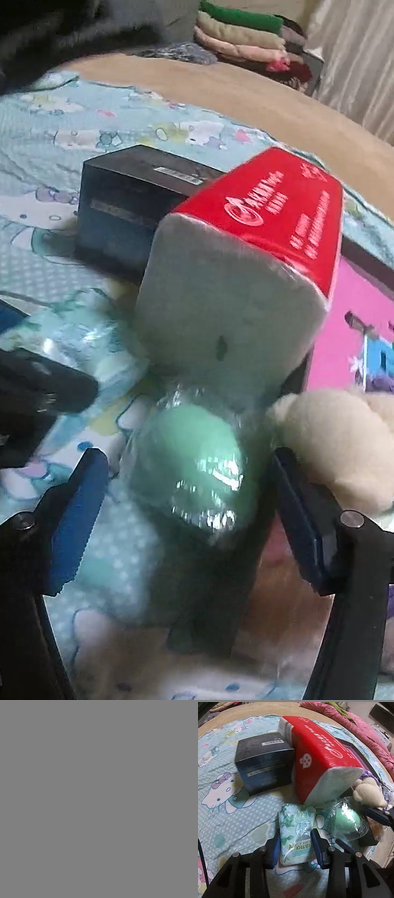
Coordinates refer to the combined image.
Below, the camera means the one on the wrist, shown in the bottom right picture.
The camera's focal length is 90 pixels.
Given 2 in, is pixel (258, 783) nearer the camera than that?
no
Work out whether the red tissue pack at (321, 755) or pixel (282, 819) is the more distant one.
Pixel (282, 819).
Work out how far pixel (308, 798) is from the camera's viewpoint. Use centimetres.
Somewhere near 11.5 cm.
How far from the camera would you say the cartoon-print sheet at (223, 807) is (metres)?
Maybe 0.114 m.
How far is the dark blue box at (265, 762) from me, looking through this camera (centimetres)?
10.4 cm, roughly.
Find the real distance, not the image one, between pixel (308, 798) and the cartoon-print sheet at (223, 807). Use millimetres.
Around 132 mm, point to point.
